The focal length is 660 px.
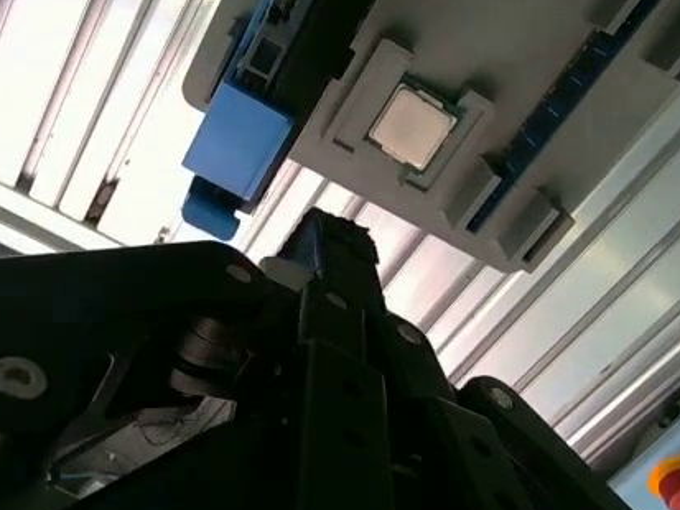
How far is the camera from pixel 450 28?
310mm

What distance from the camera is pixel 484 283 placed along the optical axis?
38.9 centimetres

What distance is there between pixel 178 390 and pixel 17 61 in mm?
277

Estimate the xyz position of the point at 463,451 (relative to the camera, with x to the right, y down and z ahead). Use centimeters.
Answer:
(1.7, 2.7, 9.0)

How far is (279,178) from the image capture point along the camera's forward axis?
354 mm

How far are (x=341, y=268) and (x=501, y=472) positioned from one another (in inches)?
2.42

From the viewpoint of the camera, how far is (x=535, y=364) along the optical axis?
420 mm

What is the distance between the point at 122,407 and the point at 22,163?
289 millimetres

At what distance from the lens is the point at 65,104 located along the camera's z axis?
1.076 ft

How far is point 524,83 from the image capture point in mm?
324

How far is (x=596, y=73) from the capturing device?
0.299 meters

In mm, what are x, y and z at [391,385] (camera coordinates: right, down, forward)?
(9, 23, 114)

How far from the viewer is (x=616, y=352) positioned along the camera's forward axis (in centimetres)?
41.6

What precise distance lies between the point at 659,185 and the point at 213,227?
0.901 ft

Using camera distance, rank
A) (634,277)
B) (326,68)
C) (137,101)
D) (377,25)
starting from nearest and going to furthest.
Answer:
(326,68)
(377,25)
(137,101)
(634,277)

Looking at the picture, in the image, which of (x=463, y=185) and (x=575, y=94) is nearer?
(x=575, y=94)

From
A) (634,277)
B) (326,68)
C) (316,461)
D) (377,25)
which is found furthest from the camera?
(634,277)

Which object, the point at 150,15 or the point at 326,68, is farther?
the point at 150,15

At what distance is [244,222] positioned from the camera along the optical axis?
0.365m

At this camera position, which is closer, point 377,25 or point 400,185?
point 377,25

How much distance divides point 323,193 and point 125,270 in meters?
0.262

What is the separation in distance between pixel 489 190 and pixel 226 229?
0.587 ft

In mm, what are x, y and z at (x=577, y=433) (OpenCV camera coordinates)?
(159, 121, 447)
